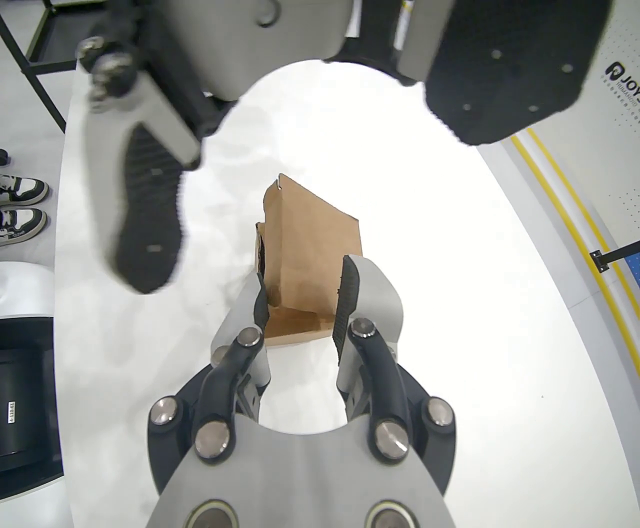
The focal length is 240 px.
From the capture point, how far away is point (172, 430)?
6.5 centimetres

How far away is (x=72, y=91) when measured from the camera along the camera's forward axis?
0.941 feet

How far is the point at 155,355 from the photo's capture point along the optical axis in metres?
0.21

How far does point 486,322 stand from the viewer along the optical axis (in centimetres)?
28.8

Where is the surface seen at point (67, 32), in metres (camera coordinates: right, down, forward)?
(-0.668, -0.652, 0.590)

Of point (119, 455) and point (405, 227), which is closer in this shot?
point (119, 455)

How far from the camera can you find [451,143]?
1.326 ft

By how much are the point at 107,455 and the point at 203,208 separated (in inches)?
9.10

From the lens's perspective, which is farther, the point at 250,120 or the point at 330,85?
the point at 330,85

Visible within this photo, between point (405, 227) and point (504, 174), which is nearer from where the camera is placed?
point (405, 227)

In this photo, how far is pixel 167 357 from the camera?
0.21 m

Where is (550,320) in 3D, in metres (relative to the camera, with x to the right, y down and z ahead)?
(0.342, 0.081, 0.311)

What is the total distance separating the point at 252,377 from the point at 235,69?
0.10 meters

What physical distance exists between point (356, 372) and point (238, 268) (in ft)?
0.64

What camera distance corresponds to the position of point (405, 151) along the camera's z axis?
37.0cm

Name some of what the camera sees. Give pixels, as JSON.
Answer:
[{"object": "brown carton", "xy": [310, 240]}]

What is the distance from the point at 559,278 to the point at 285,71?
5.541 feet

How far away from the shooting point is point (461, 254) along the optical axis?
0.32 meters
